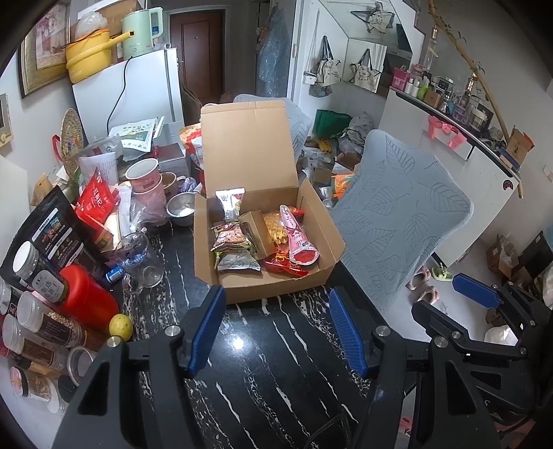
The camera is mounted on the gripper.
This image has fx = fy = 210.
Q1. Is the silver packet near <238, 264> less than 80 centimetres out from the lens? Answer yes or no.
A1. yes

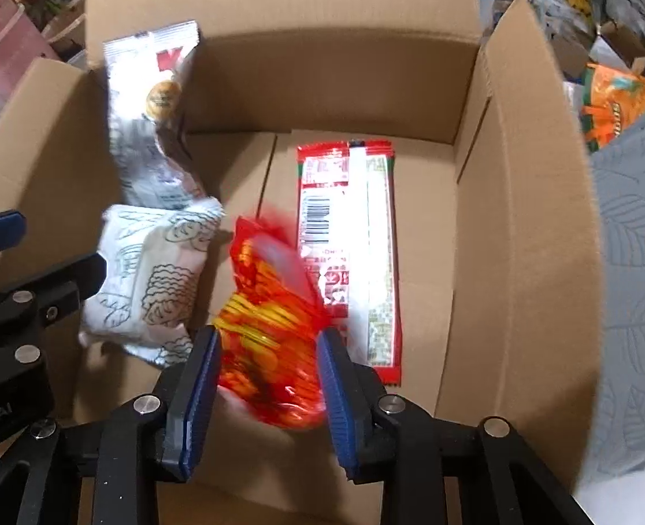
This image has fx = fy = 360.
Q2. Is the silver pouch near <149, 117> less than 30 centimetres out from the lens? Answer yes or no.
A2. yes

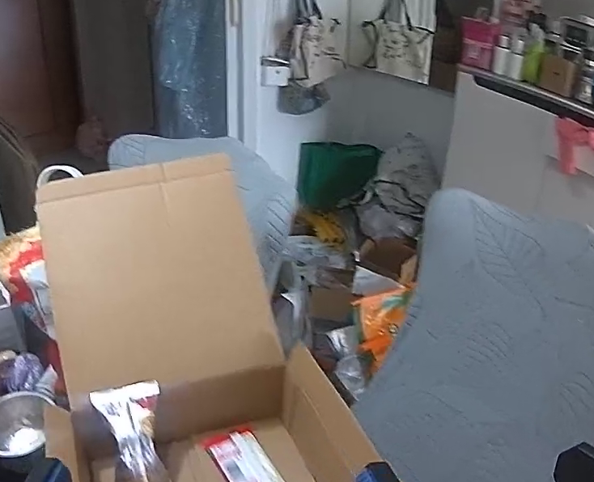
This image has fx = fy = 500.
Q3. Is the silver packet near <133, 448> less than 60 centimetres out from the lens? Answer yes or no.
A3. yes

